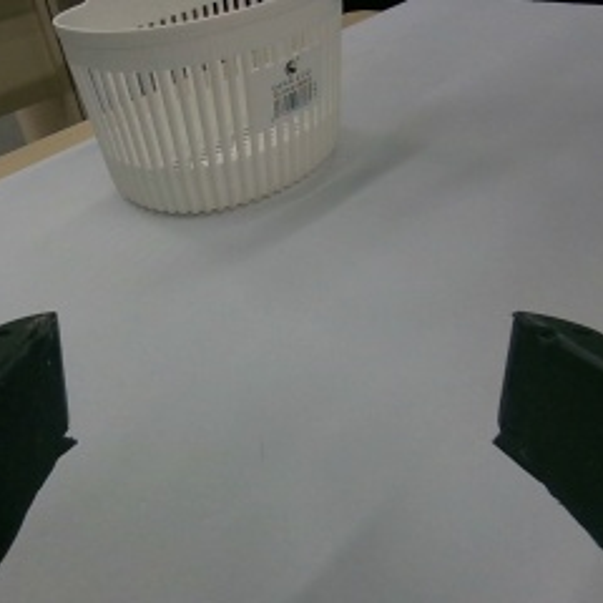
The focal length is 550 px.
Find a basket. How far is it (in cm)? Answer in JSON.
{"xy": [212, 114], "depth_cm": 28.0}
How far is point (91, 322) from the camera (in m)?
0.256
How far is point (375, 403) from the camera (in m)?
0.201
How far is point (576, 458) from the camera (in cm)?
7.9
